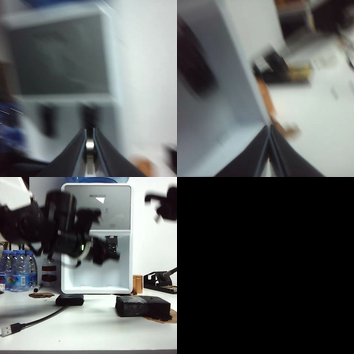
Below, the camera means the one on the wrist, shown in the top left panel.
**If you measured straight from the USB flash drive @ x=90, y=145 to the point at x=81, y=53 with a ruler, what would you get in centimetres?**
24.1

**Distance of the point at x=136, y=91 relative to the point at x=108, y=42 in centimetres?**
29.0

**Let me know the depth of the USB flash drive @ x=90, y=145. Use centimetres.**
9.5

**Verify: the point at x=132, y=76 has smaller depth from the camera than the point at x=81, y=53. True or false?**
false

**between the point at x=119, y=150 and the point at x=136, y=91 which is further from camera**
point at x=136, y=91

